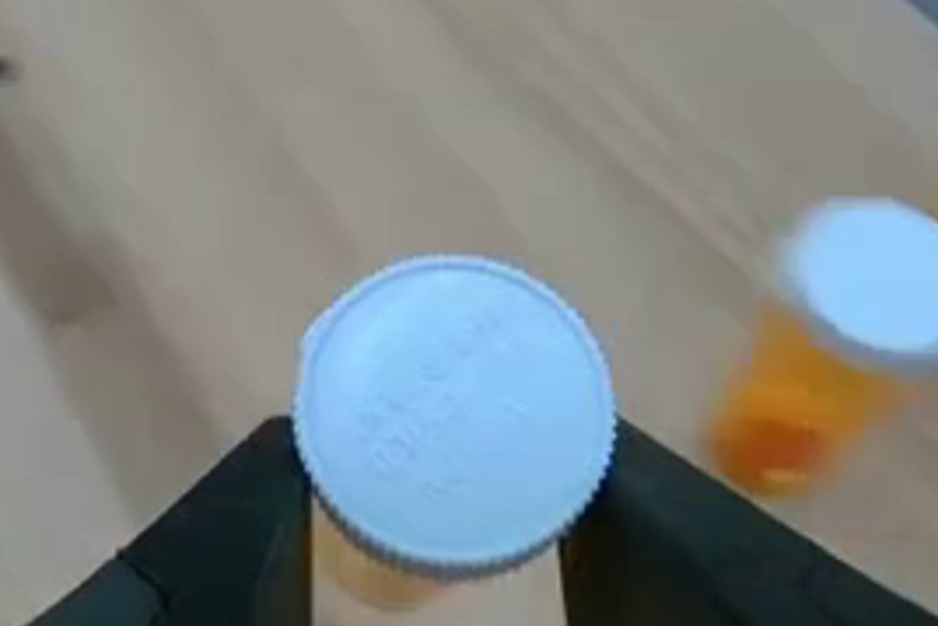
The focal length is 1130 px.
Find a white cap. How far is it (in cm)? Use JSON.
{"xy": [456, 389], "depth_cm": 9.1}
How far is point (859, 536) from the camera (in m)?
0.205
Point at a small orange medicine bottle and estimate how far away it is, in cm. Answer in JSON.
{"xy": [876, 313], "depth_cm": 15.7}
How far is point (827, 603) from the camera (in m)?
0.067
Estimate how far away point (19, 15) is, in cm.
28.1
